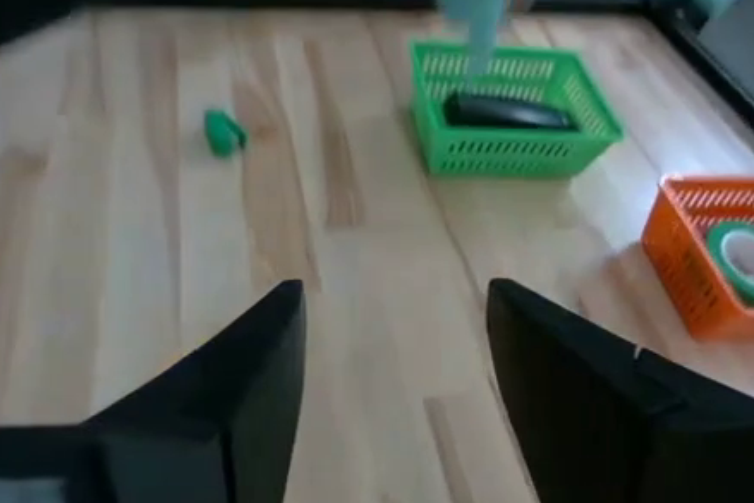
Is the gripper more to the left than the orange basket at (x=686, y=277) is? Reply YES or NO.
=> YES
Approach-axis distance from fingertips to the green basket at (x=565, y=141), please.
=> 0.306m
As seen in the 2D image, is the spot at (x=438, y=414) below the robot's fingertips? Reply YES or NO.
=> YES
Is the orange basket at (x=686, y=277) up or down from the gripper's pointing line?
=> down
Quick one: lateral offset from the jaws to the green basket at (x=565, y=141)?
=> 0.142m to the right
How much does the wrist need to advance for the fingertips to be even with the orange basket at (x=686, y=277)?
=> 0.237m
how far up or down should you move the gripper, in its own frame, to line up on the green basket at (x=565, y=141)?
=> 0.035m down
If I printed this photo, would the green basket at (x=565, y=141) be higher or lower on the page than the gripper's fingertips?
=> higher
